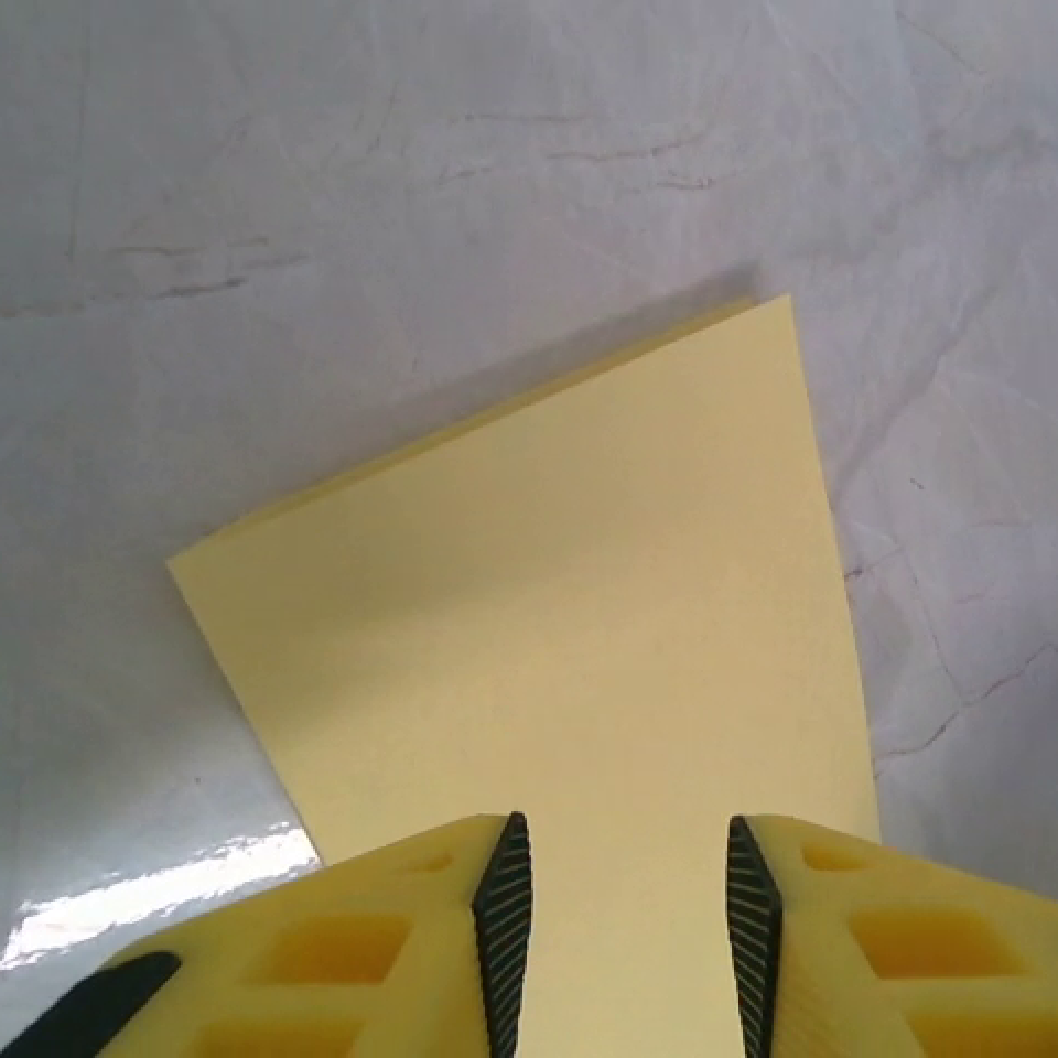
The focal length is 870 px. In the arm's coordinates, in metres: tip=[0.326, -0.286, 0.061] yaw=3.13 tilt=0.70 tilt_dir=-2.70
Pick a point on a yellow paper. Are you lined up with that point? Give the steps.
Yellow paper: pixel (567, 616)
Spot straight below the gripper: (451, 735)
Error right in the image: about 0.020 m
Error up in the image: about 0.015 m
Image right, in the arm's axes = (cos(yaw), sin(yaw)) = (cos(3.13), sin(3.13)) = (-1.000, 0.012)
Image up, in the arm's axes = (-sin(yaw), cos(yaw)) = (-0.012, -1.000)
Move = error right * image right + error up * image up = 0.020 * (-1.000, 0.012) + 0.015 * (-0.012, -1.000) = (-0.020, -0.015) m
Goal = tip + move = (0.326, -0.286) + (-0.020, -0.015) = (0.306, -0.301) m
Length of the move = sqrt((-0.020)^2 + (-0.015)^2) = 0.025 m
Lined up (within 0.02 m)? 0.025 >= 0.02, so no
